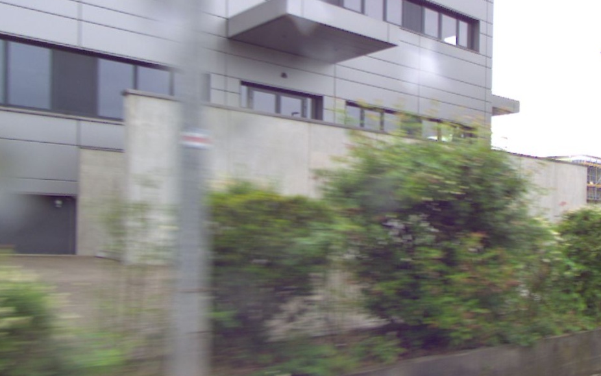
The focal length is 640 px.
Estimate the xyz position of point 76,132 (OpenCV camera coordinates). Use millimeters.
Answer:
(-5182, -1206, 15194)

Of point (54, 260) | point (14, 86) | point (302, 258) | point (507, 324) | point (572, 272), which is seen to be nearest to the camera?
point (54, 260)

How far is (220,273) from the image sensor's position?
3720 mm

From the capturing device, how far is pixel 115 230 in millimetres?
3631

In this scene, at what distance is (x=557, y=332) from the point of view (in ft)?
19.1

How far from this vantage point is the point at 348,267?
5064 mm

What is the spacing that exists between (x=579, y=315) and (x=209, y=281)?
4.17m

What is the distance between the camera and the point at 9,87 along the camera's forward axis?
28.5 m

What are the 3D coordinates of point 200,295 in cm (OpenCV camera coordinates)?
(-50, 52, 323)

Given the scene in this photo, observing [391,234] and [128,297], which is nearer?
[128,297]

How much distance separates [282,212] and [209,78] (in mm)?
996

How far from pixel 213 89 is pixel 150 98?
1038 centimetres

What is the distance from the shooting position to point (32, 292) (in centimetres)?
306

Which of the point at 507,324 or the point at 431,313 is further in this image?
the point at 507,324

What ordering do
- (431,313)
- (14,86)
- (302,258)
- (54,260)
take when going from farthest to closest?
1. (14,86)
2. (431,313)
3. (302,258)
4. (54,260)

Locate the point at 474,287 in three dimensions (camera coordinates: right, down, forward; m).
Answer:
(1.49, 0.82, 5.46)

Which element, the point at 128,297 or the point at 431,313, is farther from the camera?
the point at 431,313

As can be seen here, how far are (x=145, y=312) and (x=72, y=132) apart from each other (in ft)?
40.9

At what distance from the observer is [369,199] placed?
4.85 metres

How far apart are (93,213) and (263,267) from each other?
0.99 meters

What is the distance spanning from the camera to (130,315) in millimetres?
3584

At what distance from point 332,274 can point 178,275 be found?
1.41 metres

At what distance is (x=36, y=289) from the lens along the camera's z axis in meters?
3.08
